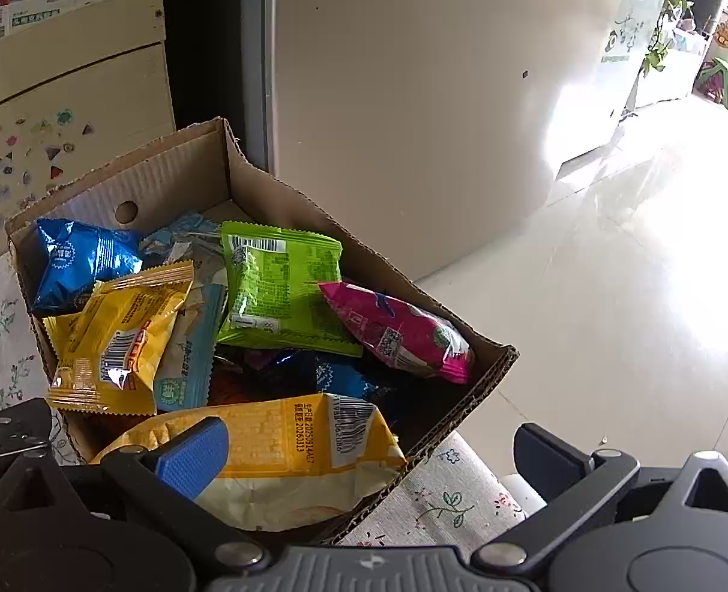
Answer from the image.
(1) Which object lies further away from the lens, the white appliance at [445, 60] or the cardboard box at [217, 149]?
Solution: white appliance
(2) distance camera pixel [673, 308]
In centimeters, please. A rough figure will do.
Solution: 80
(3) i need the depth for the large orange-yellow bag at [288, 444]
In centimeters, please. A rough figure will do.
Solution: 16
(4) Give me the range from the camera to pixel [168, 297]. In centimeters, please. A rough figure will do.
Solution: 20
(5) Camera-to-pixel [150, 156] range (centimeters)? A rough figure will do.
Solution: 30
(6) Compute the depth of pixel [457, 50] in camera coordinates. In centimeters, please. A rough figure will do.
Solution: 41
